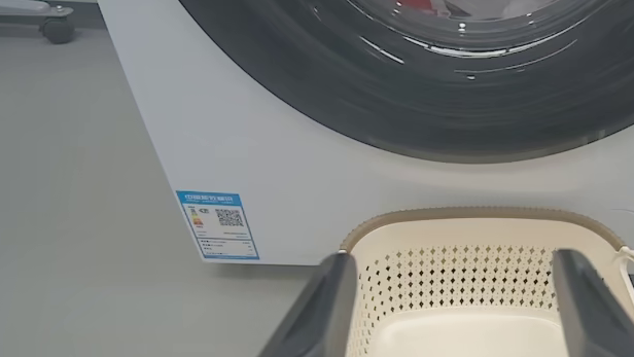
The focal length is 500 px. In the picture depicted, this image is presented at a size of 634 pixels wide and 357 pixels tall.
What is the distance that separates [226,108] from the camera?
0.453 m

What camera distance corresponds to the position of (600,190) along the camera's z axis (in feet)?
1.444

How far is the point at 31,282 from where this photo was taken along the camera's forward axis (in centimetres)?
57.3

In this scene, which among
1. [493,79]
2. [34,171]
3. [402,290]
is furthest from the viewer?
[34,171]

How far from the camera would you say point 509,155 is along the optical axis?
39.3cm

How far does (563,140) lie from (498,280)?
0.595 ft

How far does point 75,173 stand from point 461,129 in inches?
20.07

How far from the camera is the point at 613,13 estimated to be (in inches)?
13.67

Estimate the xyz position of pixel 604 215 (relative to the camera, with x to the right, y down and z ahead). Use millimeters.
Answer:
(289, 36, 460)

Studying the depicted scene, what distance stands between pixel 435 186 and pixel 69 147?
502 millimetres

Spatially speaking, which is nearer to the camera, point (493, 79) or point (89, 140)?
point (493, 79)

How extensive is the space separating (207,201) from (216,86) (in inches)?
5.32

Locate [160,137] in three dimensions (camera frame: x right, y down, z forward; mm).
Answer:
(-131, -35, 486)

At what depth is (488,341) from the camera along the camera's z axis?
497 mm

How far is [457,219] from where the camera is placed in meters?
0.464

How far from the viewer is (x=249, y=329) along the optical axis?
529 millimetres

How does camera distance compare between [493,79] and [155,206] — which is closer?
[493,79]

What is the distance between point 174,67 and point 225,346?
26.3 cm

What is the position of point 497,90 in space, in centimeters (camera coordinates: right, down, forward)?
(14.0, -7.1, 38.0)

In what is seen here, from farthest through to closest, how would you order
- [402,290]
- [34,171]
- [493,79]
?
[34,171]
[402,290]
[493,79]

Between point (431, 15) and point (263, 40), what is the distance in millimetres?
131

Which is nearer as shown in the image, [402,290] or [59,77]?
[402,290]

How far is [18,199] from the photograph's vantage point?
0.665 meters
